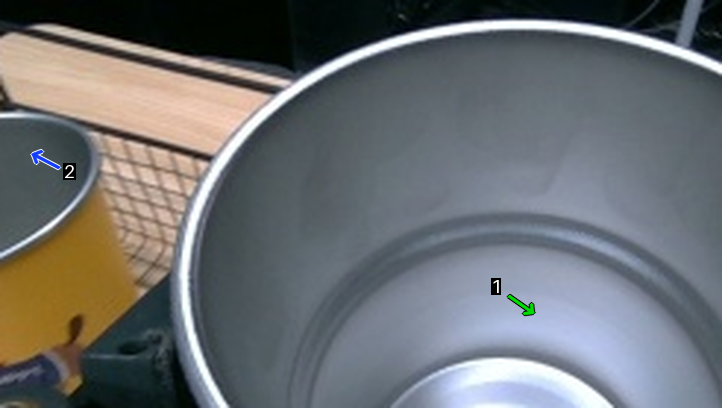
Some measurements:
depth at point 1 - 5 inches
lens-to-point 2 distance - 10 inches
